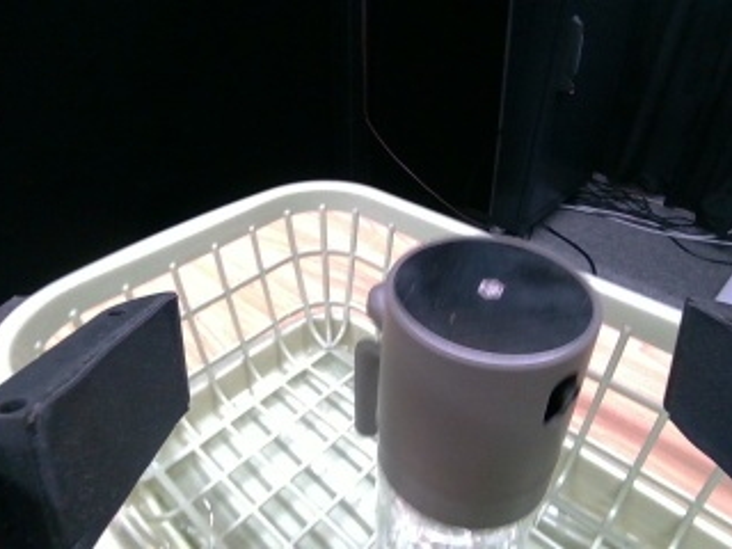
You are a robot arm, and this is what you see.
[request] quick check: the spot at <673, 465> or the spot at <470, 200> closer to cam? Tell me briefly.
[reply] The spot at <673, 465> is closer.
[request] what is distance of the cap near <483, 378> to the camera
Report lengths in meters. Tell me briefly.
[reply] Its depth is about 0.115m.
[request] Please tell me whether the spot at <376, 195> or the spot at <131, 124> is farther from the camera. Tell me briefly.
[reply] The spot at <131, 124> is deeper.
